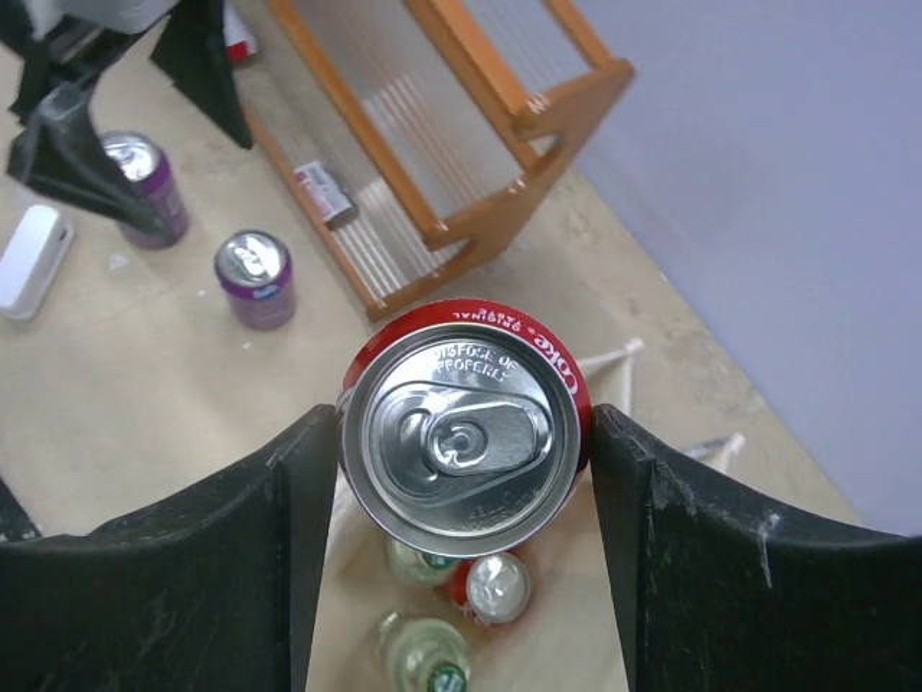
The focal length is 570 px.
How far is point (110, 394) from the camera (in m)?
0.526
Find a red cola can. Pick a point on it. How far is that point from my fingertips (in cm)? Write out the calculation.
Where the fingertips would meet: pixel (466, 413), depth ≈ 15.0 cm
Red cola can: pixel (466, 407), depth ≈ 12.8 cm
Ahead = object depth - fingertip depth = 12.8 - 15.0 = -2.2 cm
Right of the fingertips ≈ 0.0 cm
Down from the fingertips ≈ -0.4 cm
Distance = sqrt(ahead^2 + right^2 + down^2) = sqrt((-2.2)^2 + 0.0^2 + (-0.4)^2) = 2.2 cm
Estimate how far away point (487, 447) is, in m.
0.128
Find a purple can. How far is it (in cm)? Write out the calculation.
Pixel: (251, 260)
Edges: (221, 284), (291, 276)
Apparent size = sqrt((291 - 221)^2 + (284 - 276)^2) = 70 px
Actual size ≈ 5.8 cm
Distance = focal length * actual size / apparent size = 570 * 5.8 / 70 = 47.2 cm
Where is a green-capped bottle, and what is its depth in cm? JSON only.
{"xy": [424, 652], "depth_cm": 42.2}
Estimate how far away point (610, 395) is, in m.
0.341
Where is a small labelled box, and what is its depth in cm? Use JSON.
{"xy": [43, 237], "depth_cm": 51.0}
